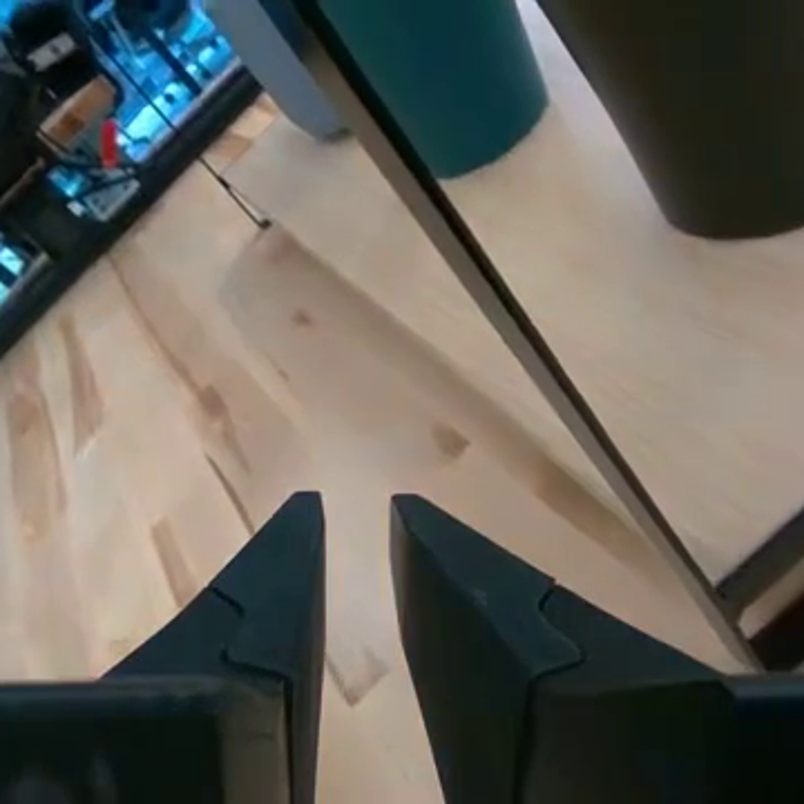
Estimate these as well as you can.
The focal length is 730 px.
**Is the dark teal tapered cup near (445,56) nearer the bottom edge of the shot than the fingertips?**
no

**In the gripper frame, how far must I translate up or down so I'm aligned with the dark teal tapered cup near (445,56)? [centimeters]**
up: 7.8 centimeters

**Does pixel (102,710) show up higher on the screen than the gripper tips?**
no

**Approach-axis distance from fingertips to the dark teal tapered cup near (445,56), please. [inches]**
6.7 inches

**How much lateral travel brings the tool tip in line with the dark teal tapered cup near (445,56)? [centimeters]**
right: 3.6 centimeters

